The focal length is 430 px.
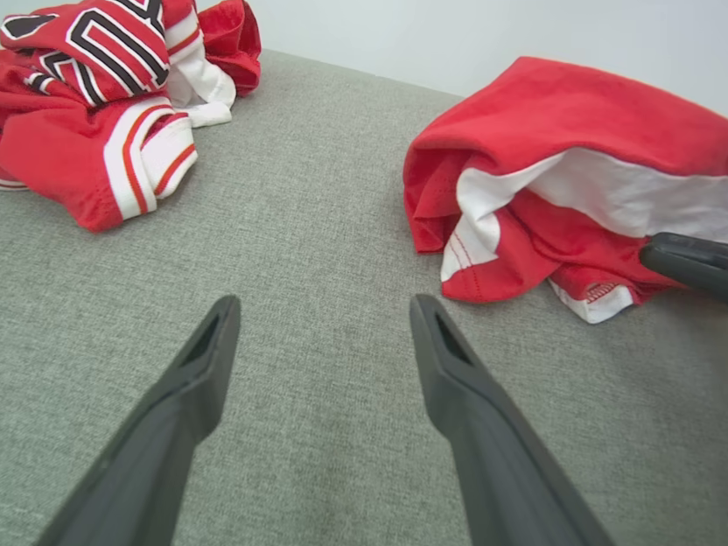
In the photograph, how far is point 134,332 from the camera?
155mm

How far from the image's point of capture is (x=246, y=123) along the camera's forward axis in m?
0.274

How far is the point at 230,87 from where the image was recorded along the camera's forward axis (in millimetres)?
275

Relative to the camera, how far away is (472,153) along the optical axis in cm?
17.7

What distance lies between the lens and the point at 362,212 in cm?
22.8

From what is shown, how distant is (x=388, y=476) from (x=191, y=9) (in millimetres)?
257

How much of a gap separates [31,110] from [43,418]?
0.153 m

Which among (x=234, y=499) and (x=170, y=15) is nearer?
(x=234, y=499)

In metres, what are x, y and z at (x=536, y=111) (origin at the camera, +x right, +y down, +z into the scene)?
(0.071, -0.067, 0.186)

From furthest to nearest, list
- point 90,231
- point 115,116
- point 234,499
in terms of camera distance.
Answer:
point 115,116
point 90,231
point 234,499

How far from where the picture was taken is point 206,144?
0.246 meters

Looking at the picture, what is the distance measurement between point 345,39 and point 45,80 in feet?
1.539

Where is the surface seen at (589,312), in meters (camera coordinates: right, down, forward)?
(0.104, 0.019, 0.205)

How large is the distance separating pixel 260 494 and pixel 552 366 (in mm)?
131

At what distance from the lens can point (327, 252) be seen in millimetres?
203

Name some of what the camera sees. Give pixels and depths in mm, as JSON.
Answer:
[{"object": "garment", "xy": [590, 129], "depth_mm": 176}]

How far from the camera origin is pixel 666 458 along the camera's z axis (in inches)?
6.74

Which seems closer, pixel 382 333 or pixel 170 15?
pixel 382 333
